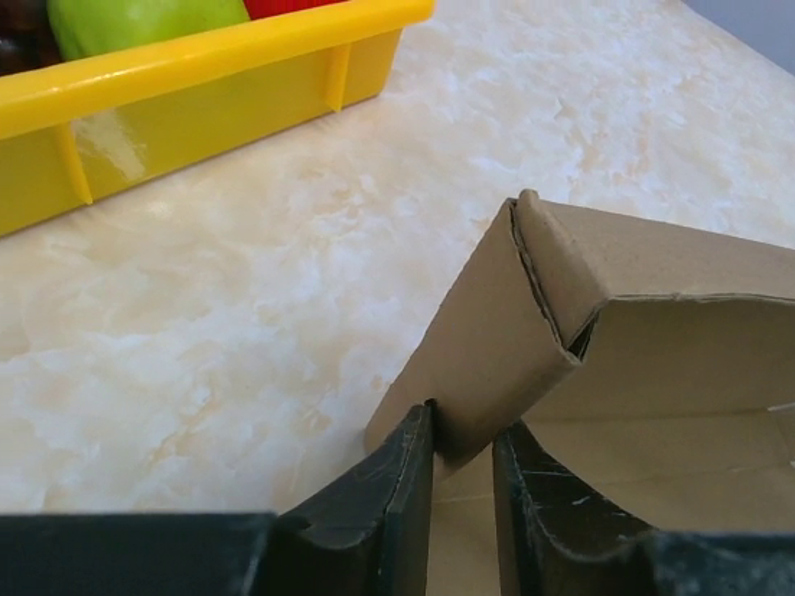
[request] Distance of the yellow tray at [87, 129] from the gripper fingertips?
[reply] 6.4 in
[request] right of the claw: the box at [680, 361]? Reply YES or NO.
[reply] YES
[request] Left or right: where is the green apple relative to the jaws?
[reply] left
[request] The green apple: how far in front of the fingers, along the direction the hand points?
[reply] 5.2 in
[request] Along the gripper's pointing direction, how far is the fingertip plane from the box at [680, 361]?
[reply] 1.6 in
